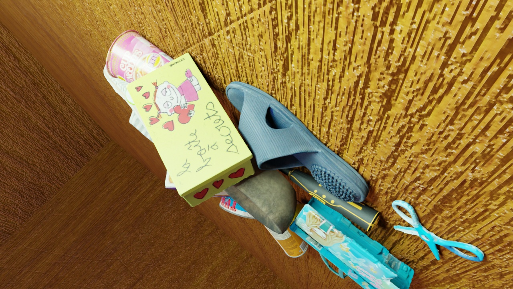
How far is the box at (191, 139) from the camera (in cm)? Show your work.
Edges: (158, 67), (223, 191)
True size across the line of sight ≈ 22.2 cm
Apparent size = √((223 − 158)² + (191 − 67)²) = 140 px
Focal length ≈ 370 px
Distance = focal length × true size / apparent size = 370 × 22.2 / 140 = 58.7 cm
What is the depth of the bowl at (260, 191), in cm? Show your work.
Edges: (231, 185), (284, 231)
True size across the line of sight ≈ 12.7 cm
Apparent size = √((284 − 231)² + (231 − 185)²) = 70 px
Distance = focal length × true size / apparent size = 370 × 12.7 / 70 = 67.1 cm
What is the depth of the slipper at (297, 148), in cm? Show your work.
Edges: (230, 83), (361, 201)
True size across the line of sight ≈ 26.5 cm
Apparent size = √((361 − 230)² + (201 − 83)²) = 176 px
Distance = focal length × true size / apparent size = 370 × 26.5 / 176 = 55.7 cm
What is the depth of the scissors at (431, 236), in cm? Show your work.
Edges: (392, 203), (482, 261)
True size across the line of sight ≈ 14.8 cm
Apparent size = √((482 − 392)² + (261 − 203)²) = 107 px
Distance = focal length × true size / apparent size = 370 × 14.8 / 107 = 51.2 cm
